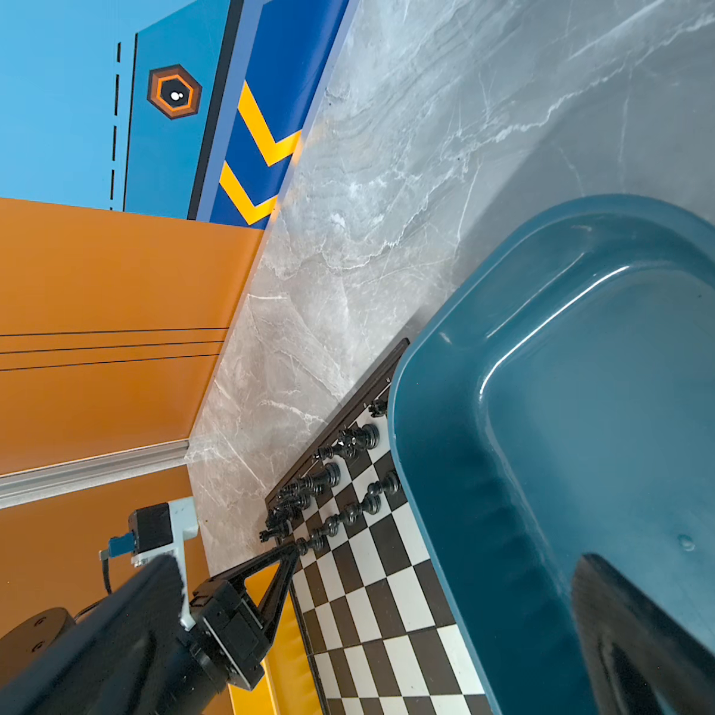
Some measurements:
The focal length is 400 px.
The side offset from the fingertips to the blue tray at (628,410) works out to 12 centimetres right.
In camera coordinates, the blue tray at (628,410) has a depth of 18 centimetres.
